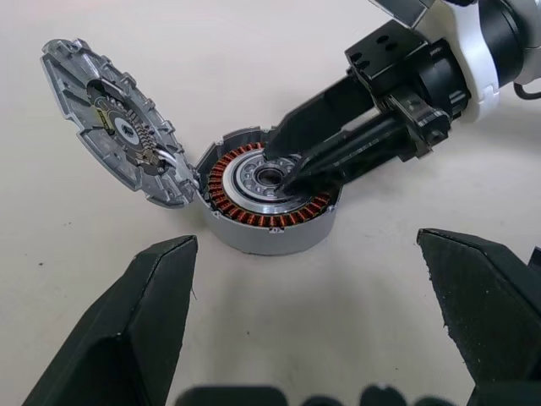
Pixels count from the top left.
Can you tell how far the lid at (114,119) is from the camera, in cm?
In this image, the depth of the lid at (114,119) is roughly 14.9 cm.
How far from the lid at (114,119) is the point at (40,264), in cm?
From the point at (40,264) to the lid at (114,119) it is 9.2 cm.
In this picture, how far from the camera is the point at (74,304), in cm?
The distance between the lens and the point at (74,304) is 16.4 cm.
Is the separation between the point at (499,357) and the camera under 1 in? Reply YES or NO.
NO
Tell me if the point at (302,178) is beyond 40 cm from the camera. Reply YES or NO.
NO
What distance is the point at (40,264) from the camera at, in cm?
Relative to the camera, the point at (40,264) sits at a depth of 17.7 cm.
